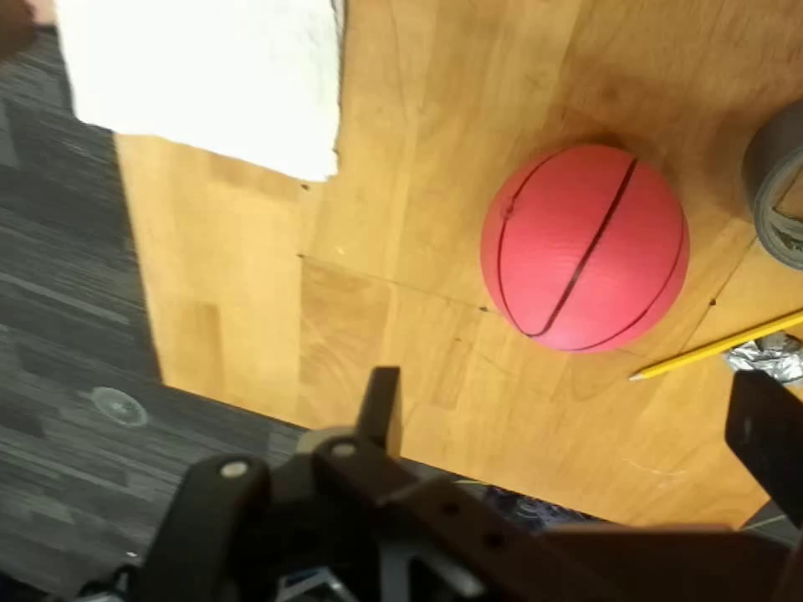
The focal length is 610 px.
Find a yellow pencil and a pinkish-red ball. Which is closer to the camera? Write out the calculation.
Yellow pencil: at (749, 336), depth ≈ 43.4 cm
Pinkish-red ball: at (585, 247), depth ≈ 31.7 cm
Comparison: 31.7 < 43.4
Closer: pinkish-red ball
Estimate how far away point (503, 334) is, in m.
0.48
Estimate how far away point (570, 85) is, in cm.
35.4
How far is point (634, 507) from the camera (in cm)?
59.5
